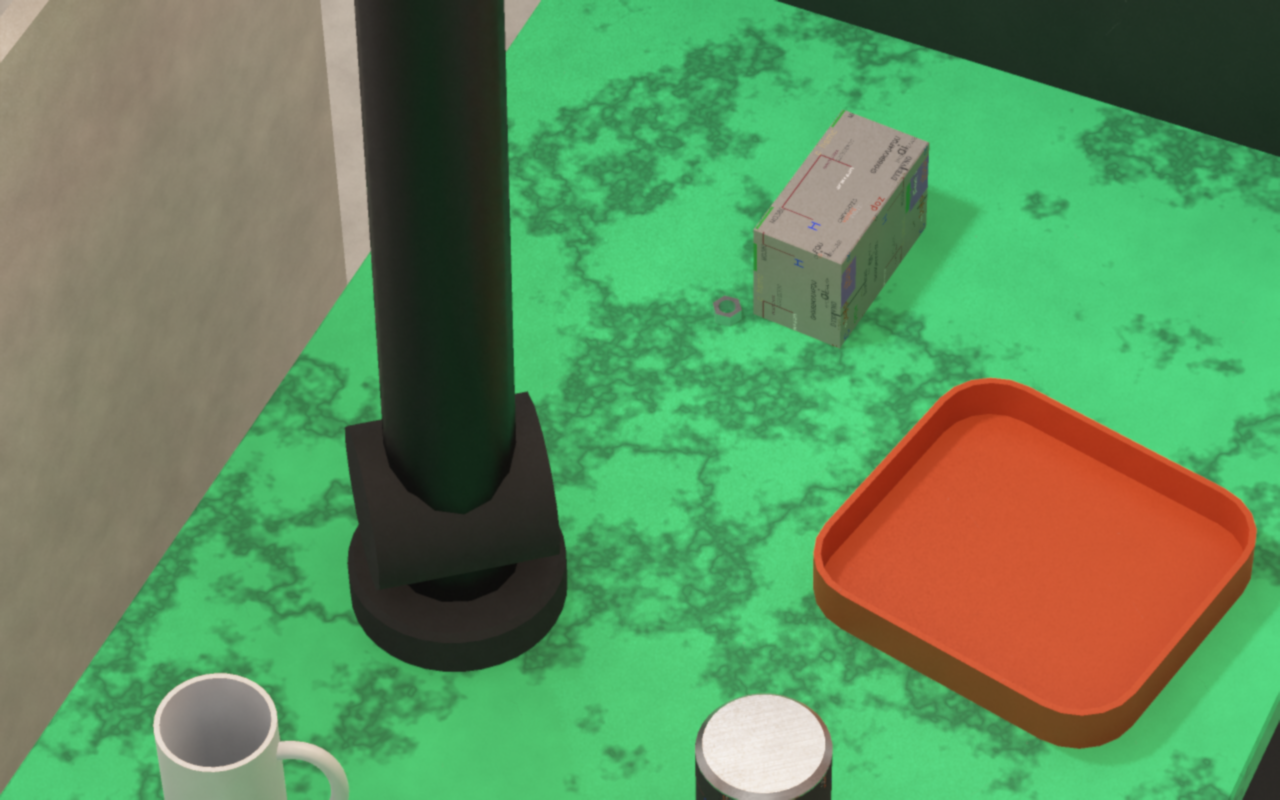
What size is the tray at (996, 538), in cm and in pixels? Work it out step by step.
Real size ≈ 21.8 cm
Edges: (874, 470), (1195, 649)
Size in the image = √((1195 − 874)² + (649 − 470)²) = 368 px
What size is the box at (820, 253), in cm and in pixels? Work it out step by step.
Real size ≈ 14.0 cm
Edges: (773, 321), (906, 134)
Size in the image = √((906 − 773)² + (321 − 134)²) = 229 px
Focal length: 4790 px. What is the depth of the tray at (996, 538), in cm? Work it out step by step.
Distance from the camera = focal length × real size / size in the image = 4790 × 21.8 / 368 = 283.8 cm
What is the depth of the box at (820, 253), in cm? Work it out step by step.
Distance from the camera = focal length × real size / size in the image = 4790 × 14.0 / 229 = 292.8 cm
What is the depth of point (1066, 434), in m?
2.841
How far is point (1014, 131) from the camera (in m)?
3.023
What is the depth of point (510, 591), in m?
2.740
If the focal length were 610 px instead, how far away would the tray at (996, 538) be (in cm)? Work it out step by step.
Distance from the camera = focal length × real size / size in the image = 610 × 21.8 / 368 = 36.1 cm
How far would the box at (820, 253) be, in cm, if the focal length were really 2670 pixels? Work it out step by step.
Distance from the camera = focal length × real size / size in the image = 2670 × 14.0 / 229 = 163.2 cm
